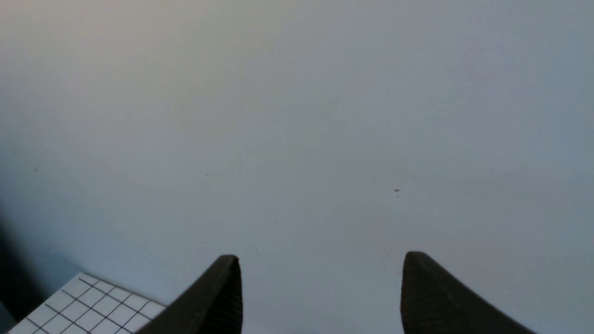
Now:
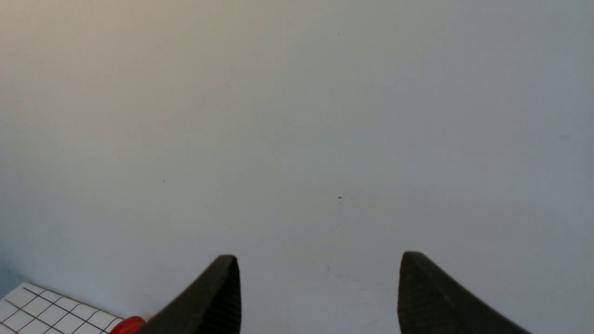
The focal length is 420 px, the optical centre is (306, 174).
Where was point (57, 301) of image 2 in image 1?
[110, 292]
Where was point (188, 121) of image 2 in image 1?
[226, 110]
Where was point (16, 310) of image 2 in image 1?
[72, 300]
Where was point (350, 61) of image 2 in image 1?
[409, 30]
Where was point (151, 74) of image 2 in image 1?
[185, 60]
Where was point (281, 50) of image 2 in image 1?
[325, 24]
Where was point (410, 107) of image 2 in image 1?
[484, 83]
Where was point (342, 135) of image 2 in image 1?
[399, 120]
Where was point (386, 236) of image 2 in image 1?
[453, 235]
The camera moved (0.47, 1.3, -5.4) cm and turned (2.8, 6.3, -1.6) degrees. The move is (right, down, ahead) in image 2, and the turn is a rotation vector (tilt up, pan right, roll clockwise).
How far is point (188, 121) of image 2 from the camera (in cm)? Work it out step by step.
Match in image 1: (226, 110)
Lens distortion: small
With the camera's turn undone = (226, 110) rotated by (-2.8, -6.3, 1.6) degrees = (179, 127)
Disparity in x = 179 − 188 = -9 px, too small to triangulate
Estimated depth ≈ 52.4 cm
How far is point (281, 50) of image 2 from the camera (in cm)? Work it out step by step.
Match in image 1: (325, 24)
Lens distortion: small
With the camera's turn undone = (325, 24) rotated by (-2.8, -6.3, 1.6) degrees = (283, 47)
Disparity in y = 47 − 50 = -3 px, too small to triangulate
Estimated depth ≈ 42.9 cm
